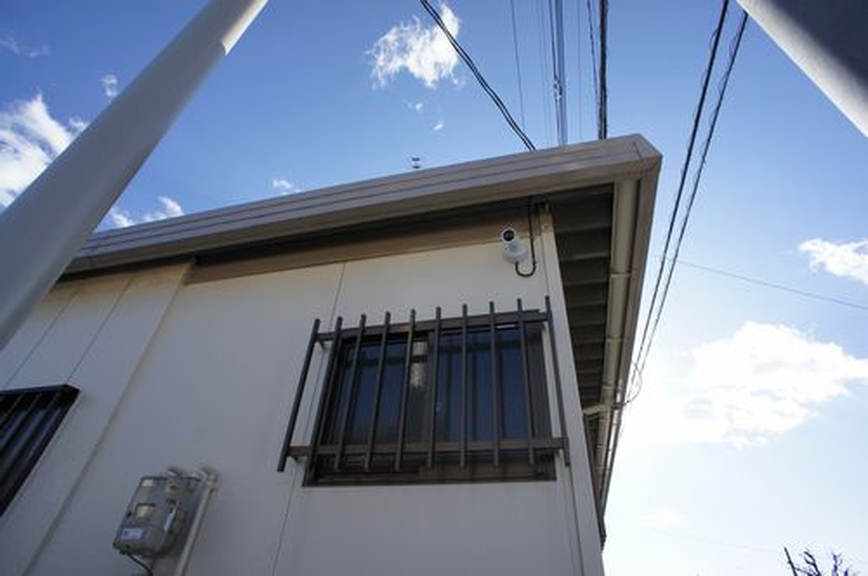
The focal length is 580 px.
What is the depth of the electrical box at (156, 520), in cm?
233.5
